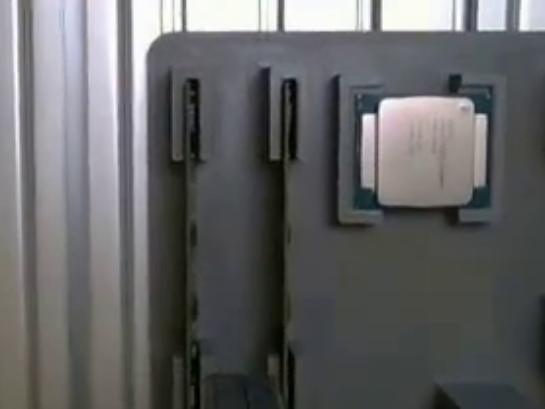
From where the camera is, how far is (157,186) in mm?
309

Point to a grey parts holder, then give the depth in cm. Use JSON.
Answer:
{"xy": [414, 345], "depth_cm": 32.5}

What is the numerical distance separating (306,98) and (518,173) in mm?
91

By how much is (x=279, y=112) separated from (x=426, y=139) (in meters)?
0.06

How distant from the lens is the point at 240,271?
1.024ft

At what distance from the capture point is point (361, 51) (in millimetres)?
310

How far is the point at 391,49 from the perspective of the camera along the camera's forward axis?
0.31 metres

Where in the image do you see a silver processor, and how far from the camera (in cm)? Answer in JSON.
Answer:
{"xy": [418, 153], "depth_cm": 30.3}

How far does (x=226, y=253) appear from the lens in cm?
31.1

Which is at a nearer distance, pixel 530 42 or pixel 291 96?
pixel 291 96

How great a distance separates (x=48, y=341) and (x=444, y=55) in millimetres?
197

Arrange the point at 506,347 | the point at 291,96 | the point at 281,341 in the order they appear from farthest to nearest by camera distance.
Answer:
the point at 506,347, the point at 281,341, the point at 291,96

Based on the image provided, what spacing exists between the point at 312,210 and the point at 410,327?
63 millimetres

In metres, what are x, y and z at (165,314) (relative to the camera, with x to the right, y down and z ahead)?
(-0.044, 0.045, 0.316)

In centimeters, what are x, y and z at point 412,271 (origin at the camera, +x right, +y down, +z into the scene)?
(5.6, 2.7, 32.2)

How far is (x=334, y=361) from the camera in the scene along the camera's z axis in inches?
12.64

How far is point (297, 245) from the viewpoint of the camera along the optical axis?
31.4 centimetres

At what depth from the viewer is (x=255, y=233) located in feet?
1.02
